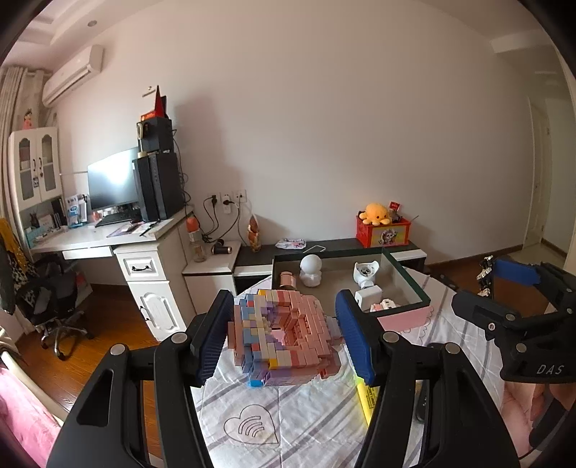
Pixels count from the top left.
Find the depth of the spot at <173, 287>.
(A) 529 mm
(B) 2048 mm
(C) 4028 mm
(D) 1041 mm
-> D
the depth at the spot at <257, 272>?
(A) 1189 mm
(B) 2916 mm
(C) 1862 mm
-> A
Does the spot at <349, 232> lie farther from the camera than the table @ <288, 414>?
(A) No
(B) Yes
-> B
